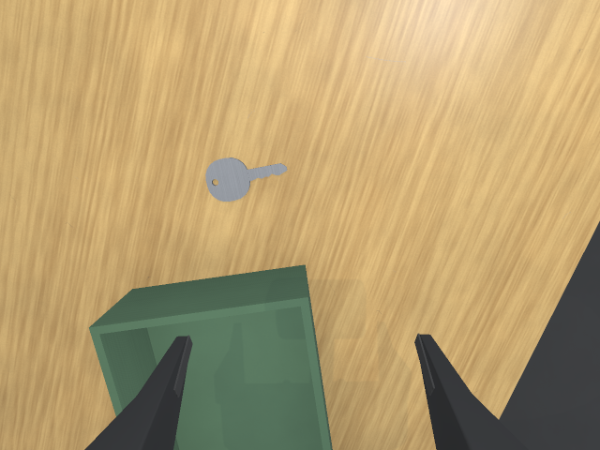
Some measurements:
### Is it the case that point (492, 67) is closer to the camera than the tray @ (228, 358)?
Options: Yes | No
Yes

### Please tell me the depth of the key @ (235, 177) as seen from the camera.
Options: 336 mm | 206 mm
206 mm

### Say the depth of point (280, 248).
Options: 219 mm | 114 mm
219 mm

### From point (156, 139), how far is the tray @ (228, 358)?
Options: 146 mm | 83 mm
146 mm

### Could you estimate how far point (156, 139) is from the camera?
Options: 203 mm | 96 mm | 45 mm
203 mm

